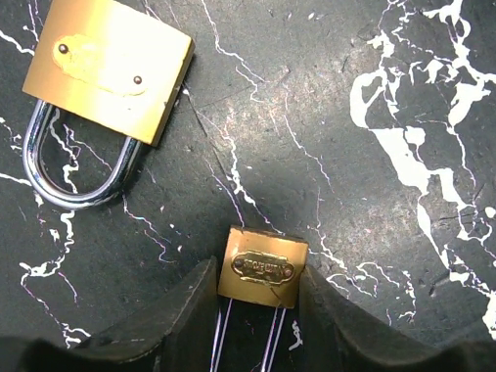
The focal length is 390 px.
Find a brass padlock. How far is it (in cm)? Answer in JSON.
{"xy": [110, 65], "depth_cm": 12.4}
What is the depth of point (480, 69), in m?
0.145
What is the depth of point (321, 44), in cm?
14.2
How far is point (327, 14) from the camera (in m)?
0.141
